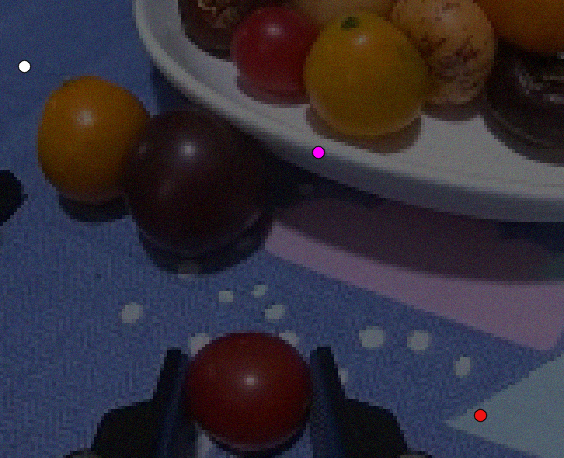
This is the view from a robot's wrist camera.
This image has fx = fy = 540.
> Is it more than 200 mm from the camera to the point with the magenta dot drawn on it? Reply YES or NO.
NO.
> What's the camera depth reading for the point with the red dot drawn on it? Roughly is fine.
Around 122 mm.
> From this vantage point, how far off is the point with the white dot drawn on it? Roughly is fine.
Around 230 mm.
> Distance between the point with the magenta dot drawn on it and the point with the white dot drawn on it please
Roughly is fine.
Around 179 mm.
